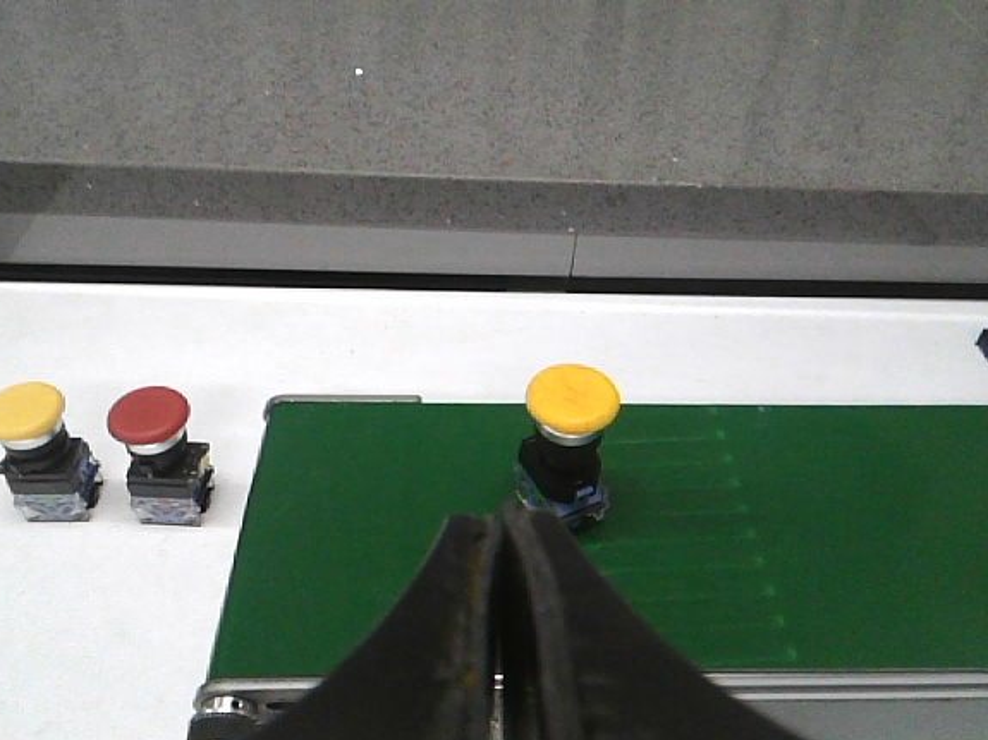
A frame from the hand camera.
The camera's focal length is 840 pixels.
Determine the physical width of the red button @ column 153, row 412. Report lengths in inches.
Around 1.5 inches, I'd say.
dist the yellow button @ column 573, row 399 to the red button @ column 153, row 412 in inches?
Roughly 8.4 inches in a straight line.
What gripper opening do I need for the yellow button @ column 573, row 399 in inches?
My estimate is 1.5 inches.
